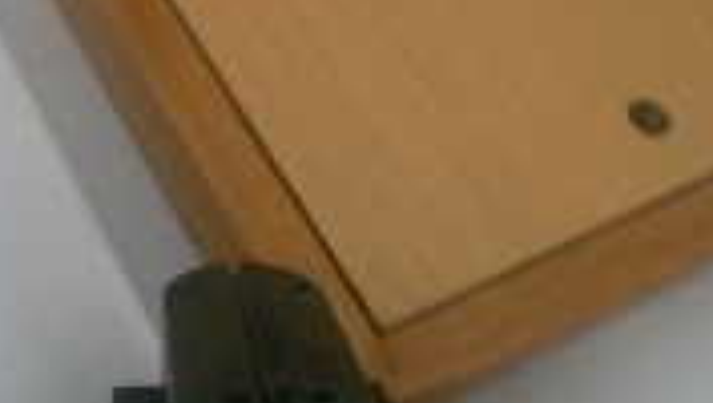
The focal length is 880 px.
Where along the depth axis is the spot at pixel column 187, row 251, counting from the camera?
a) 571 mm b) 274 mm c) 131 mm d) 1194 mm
c

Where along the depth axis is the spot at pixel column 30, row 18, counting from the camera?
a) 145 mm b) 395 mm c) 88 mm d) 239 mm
a

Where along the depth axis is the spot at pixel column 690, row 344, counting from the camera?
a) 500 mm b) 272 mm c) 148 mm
c

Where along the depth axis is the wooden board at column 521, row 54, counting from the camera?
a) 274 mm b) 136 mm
b

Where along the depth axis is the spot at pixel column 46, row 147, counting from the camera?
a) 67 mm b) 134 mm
b

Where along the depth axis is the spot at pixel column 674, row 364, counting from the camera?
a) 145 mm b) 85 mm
a

